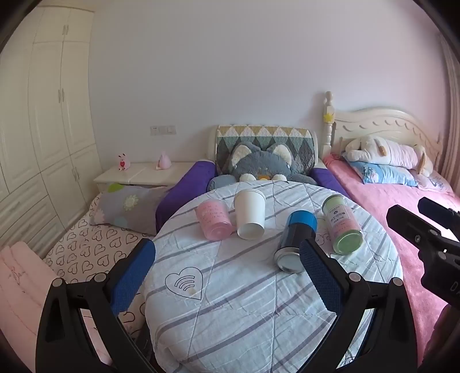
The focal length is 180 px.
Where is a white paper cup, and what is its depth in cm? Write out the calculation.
Position in the image: (249, 201)
Endpoints: (249, 188), (249, 239)
Size in the image = 239 - 188 = 51 px
Real size ≈ 10.9 cm
Depth = focal length * real size / size in the image = 180 * 10.9 / 51 = 38.5 cm
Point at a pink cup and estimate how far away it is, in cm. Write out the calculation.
Position in the image: (211, 213)
Endpoints: (207, 200), (222, 240)
Size in the image = sqrt((222 - 207)^2 + (240 - 200)^2) = 43 px
Real size ≈ 8.6 cm
Depth = focal length * real size / size in the image = 180 * 8.6 / 43 = 36.0 cm
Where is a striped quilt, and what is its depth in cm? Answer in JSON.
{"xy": [222, 308], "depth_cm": 21.2}
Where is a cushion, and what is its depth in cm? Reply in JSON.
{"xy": [125, 206], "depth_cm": 100.7}
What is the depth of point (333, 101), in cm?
101.8
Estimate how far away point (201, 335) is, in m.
0.17
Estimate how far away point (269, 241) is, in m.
0.34
